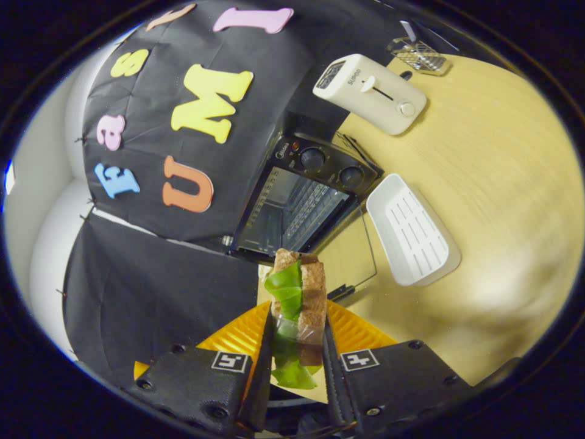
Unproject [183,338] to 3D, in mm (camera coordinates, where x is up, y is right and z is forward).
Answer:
(-791, -637, 806)

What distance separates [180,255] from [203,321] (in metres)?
0.47

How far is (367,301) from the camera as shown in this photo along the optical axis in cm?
25.4

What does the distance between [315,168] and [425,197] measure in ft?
0.55

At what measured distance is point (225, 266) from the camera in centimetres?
107.5

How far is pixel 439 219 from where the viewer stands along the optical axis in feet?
0.63

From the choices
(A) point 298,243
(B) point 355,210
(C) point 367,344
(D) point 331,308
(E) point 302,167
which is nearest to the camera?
(C) point 367,344

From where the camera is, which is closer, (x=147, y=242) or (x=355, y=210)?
(x=355, y=210)

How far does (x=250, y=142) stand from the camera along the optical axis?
2.210 feet

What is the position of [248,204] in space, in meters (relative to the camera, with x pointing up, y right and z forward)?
(0.031, -0.080, 0.351)

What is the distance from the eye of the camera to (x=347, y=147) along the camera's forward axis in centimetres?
31.7

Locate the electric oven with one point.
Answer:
[295, 204]

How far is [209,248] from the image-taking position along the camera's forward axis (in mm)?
1008

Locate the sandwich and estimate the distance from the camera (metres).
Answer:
(302, 293), 0.107 metres

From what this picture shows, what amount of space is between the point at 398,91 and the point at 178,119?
761 mm

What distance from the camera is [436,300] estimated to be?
0.508 ft

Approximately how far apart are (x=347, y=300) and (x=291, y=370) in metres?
0.23

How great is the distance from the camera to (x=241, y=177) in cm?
77.3

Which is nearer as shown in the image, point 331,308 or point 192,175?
point 331,308
